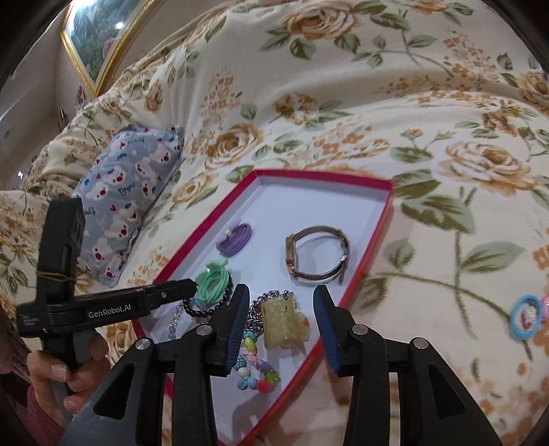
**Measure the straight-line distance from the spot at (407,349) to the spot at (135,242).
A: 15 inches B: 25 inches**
B

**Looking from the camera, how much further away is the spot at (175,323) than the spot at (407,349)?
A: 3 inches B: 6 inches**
B

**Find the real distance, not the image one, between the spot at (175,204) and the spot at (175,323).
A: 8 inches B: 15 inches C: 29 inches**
B

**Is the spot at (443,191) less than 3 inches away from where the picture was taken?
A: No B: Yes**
A

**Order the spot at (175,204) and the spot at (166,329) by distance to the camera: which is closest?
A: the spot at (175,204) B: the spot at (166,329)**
B

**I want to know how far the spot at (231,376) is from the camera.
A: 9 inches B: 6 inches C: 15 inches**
B

